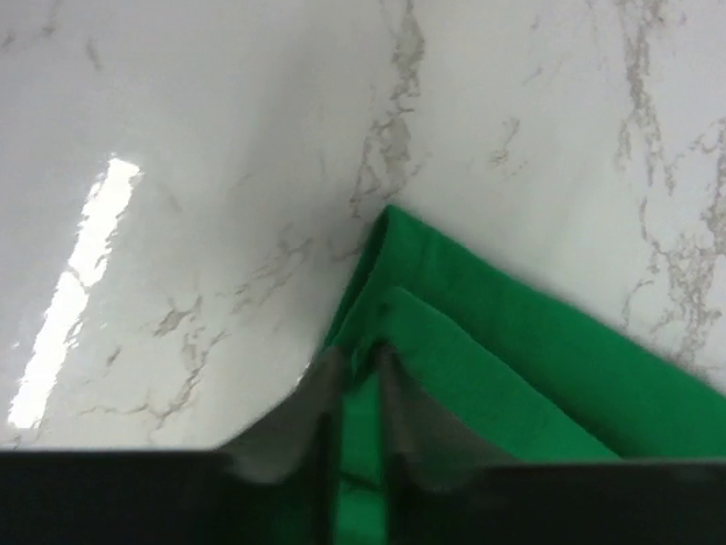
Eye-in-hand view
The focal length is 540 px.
Euclidean distance the green cloth @ (493, 334) to pixel (352, 96): 10 cm
depth of the green cloth @ (493, 334): 21 cm
sensor-to-pixel (113, 229) distance: 17 cm
